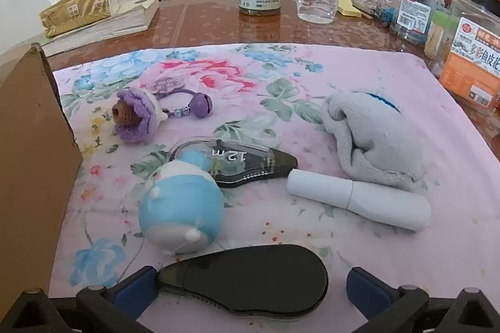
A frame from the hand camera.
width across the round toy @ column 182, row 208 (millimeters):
43
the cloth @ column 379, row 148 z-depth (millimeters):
162
